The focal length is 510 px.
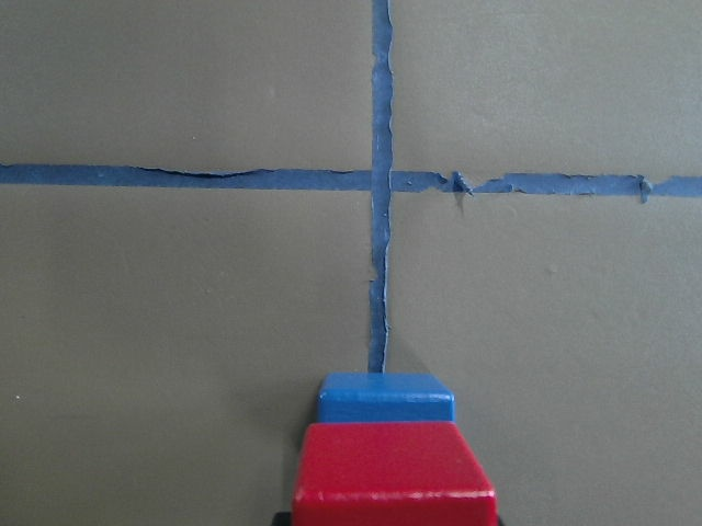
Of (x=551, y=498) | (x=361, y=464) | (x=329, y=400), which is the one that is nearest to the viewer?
(x=361, y=464)

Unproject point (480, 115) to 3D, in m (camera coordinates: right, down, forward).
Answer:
(0.062, -0.072, 0.245)

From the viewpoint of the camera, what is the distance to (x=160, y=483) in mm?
232

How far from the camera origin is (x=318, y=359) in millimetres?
236

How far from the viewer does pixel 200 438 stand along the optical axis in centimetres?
23.3

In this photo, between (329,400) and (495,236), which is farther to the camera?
(495,236)

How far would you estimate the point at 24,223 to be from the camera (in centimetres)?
24.1

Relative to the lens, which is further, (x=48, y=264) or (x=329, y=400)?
(x=48, y=264)

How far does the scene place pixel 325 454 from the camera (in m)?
0.148

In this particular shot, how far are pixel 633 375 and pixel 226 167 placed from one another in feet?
0.700

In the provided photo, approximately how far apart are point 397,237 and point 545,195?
0.073 meters

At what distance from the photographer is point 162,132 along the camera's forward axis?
24.5 cm

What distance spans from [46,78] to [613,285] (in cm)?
28.9

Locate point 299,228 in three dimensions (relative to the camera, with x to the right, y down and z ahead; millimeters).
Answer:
(-24, -18, 241)

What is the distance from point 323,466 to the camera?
0.141 m

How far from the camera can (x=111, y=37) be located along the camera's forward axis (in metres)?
0.248

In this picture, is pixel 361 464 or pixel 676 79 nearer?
pixel 361 464

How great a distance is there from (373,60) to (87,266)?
16.8 cm

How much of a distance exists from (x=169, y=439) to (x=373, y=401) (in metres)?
0.108

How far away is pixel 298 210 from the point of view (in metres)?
0.241

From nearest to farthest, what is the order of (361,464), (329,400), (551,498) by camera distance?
(361,464)
(329,400)
(551,498)

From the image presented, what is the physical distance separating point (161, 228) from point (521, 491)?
206 mm

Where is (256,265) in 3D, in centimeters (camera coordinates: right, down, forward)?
(-4.5, 0.0, 23.9)
